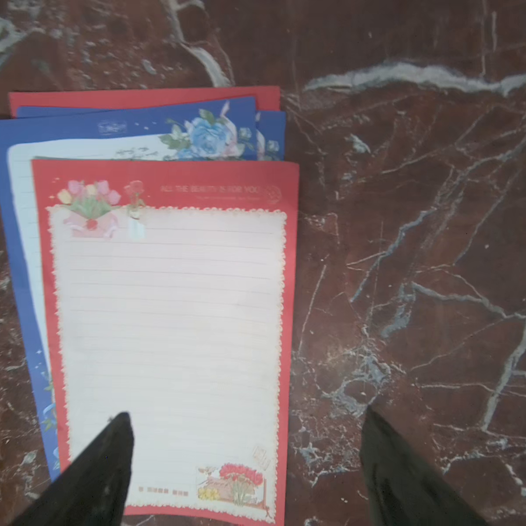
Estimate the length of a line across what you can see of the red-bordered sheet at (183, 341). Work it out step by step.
Actual span ≈ 16.9 cm
Edge pixels: (48, 339), (290, 343)
Span in the image = √((290 − 48)² + (343 − 339)²) = 242 px
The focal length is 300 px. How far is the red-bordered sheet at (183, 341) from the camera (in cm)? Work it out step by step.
Depth = focal length × actual span / span in the image = 300 × 16.9 / 242 = 21.0 cm
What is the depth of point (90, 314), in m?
0.20
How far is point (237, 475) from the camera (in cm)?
21.8
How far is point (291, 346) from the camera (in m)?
0.20
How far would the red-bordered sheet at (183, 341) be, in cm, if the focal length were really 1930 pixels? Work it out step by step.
Depth = focal length × actual span / span in the image = 1930 × 16.9 / 242 = 134.8 cm
